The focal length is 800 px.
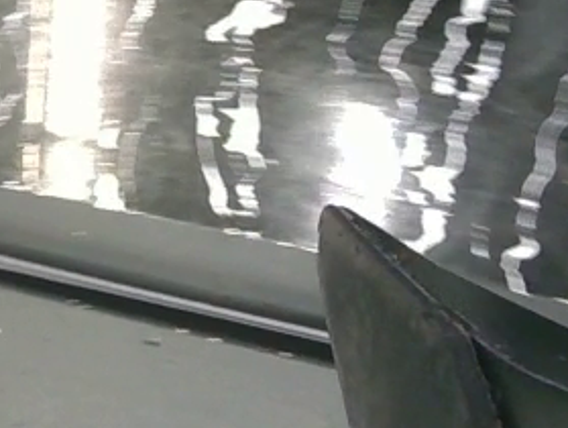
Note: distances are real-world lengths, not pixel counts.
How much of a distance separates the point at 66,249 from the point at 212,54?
101 mm

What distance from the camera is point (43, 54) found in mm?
270

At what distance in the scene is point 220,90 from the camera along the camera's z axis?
0.268m

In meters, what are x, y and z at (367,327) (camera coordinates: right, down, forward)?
(0.012, 0.016, 0.123)

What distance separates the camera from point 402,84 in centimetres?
26.1

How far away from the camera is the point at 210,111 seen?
272 millimetres

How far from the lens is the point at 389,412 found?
0.114 meters

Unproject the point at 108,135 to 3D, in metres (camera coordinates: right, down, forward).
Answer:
(-0.063, -0.028, 0.280)

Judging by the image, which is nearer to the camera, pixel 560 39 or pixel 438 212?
pixel 560 39

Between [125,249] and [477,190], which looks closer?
[477,190]

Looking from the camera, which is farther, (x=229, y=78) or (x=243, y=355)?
(x=243, y=355)

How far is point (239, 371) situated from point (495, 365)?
0.770ft

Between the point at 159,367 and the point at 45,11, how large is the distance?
143 millimetres

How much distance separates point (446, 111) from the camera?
0.262m

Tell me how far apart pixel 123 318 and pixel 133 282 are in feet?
0.048

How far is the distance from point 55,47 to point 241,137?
0.238ft

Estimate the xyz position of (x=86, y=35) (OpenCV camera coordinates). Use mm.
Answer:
(-68, -61, 266)

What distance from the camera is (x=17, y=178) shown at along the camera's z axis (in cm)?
29.2

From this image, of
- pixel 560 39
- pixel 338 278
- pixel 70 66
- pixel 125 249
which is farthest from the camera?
pixel 125 249

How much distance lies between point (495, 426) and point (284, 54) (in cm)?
19.5

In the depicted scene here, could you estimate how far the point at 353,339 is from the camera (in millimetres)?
132

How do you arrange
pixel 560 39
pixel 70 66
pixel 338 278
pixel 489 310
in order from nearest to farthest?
pixel 489 310 → pixel 338 278 → pixel 560 39 → pixel 70 66

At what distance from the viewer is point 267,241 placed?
29.0cm
